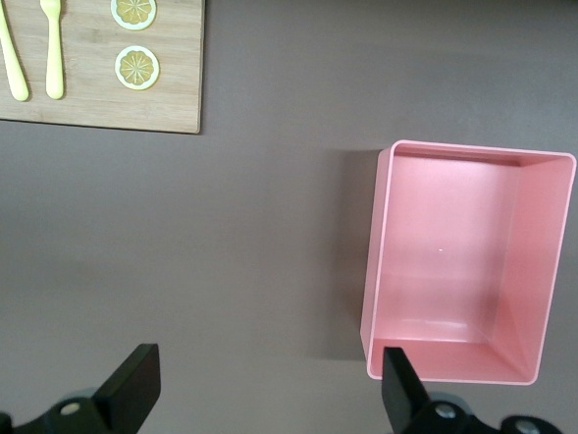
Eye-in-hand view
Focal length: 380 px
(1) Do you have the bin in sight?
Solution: Yes.
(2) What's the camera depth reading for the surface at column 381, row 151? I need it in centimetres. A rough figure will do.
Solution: 56
